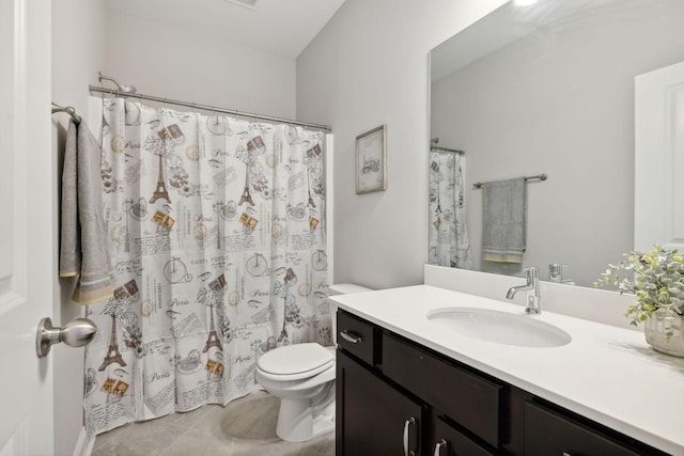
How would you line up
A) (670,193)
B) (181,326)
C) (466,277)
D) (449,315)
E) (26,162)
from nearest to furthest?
(26,162) < (670,193) < (449,315) < (466,277) < (181,326)

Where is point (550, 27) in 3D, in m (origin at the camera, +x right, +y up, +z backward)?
(0.73, 0.70, -1.11)

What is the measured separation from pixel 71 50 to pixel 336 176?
1553 mm

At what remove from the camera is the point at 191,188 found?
6.48ft

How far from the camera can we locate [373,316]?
3.46 ft

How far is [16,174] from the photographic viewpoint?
456mm

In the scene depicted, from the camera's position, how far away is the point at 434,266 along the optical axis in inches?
61.4

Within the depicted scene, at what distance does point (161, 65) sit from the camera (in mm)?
2432

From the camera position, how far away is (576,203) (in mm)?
1047

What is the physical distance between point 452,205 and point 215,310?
5.13 ft

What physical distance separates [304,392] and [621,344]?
1.32 m

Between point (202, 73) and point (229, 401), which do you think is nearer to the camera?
point (229, 401)

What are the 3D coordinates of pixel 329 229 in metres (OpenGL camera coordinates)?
(-0.09, -0.01, -2.41)

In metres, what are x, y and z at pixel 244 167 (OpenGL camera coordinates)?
(-0.65, 0.40, -2.11)

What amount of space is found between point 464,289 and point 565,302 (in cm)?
40

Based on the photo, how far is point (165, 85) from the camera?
2.45 meters

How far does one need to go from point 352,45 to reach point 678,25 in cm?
169

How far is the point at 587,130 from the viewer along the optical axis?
101cm

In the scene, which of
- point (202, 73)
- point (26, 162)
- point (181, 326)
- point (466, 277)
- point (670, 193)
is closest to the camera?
point (26, 162)

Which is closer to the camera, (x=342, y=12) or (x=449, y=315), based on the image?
(x=449, y=315)

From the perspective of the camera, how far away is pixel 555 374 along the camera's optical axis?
65cm

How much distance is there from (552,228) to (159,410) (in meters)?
2.22

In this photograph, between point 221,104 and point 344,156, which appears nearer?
point 344,156
